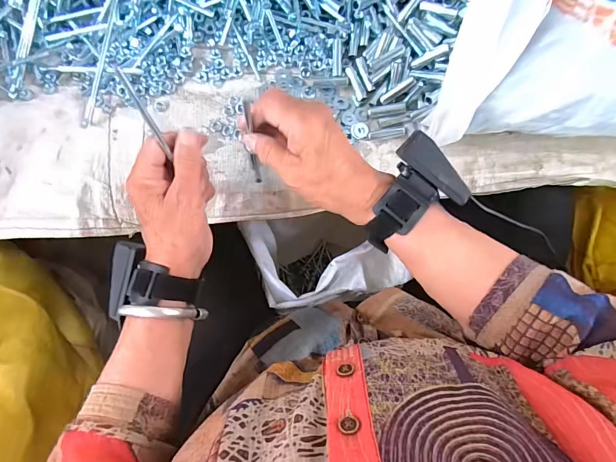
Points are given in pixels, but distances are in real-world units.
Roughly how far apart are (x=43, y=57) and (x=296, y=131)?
39.0 cm

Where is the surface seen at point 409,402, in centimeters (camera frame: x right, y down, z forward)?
(6.6, 11.1, 23.3)

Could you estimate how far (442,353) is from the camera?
0.873ft

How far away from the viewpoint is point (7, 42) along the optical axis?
0.447 m

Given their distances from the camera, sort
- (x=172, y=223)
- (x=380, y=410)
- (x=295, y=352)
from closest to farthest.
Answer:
(x=380, y=410) < (x=172, y=223) < (x=295, y=352)

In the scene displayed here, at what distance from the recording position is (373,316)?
1.319 ft

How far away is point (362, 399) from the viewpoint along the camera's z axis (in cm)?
23.7

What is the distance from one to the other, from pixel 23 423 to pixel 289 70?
19.55 inches

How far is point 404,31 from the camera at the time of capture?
1.375 ft

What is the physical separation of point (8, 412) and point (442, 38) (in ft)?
2.033

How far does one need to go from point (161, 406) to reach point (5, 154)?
0.347 metres

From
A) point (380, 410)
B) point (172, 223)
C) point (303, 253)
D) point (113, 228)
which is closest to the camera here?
point (380, 410)

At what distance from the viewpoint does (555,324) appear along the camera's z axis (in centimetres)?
26.2

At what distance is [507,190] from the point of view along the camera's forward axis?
41.6 cm

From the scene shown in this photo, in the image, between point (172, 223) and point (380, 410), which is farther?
point (172, 223)

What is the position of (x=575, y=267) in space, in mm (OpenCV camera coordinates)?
(370, 51, 499)

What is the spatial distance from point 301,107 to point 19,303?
0.418 meters

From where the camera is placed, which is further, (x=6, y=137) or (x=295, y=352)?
(x=6, y=137)

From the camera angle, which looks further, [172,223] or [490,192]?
[490,192]

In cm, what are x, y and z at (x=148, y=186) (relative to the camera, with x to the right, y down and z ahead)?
(-13.6, -3.8, 30.7)

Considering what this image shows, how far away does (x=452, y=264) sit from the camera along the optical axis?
287mm

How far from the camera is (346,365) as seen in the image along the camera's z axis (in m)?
0.263

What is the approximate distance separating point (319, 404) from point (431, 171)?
203 mm
